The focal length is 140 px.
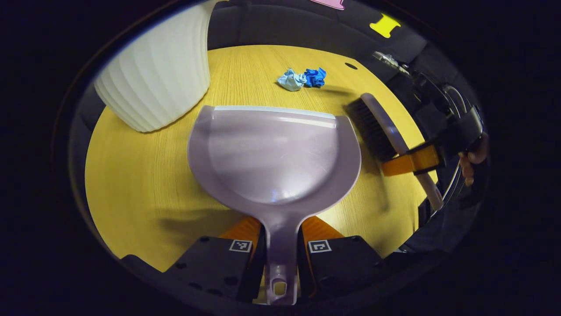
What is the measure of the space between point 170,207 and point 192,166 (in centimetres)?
8.3

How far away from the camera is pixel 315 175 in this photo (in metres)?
0.16

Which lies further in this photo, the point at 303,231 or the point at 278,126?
the point at 278,126

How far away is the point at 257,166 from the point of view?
0.523 ft

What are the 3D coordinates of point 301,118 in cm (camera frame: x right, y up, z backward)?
(2.8, 6.5, -17.8)

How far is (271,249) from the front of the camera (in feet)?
0.30

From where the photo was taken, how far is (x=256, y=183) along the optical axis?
0.15 meters

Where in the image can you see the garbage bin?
[158, 74]

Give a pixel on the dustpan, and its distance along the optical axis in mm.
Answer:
[274, 153], 166 mm

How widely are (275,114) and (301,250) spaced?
0.17 metres

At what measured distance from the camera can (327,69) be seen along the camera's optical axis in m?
0.30

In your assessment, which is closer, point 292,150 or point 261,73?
point 292,150

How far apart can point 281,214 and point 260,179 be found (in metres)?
0.06

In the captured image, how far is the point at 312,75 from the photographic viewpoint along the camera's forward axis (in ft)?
0.76

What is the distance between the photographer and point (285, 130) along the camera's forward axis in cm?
17.5

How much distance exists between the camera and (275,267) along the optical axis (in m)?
0.08

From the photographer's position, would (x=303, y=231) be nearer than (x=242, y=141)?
Yes

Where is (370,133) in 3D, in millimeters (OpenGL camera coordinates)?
(164, 57, -213)

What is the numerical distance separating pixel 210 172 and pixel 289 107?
164mm
